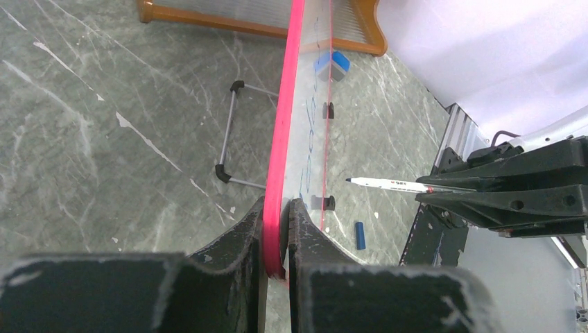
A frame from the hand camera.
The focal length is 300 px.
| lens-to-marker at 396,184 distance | 29 cm |
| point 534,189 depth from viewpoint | 25 cm |
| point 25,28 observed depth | 33 cm |
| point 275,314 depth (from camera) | 35 cm |
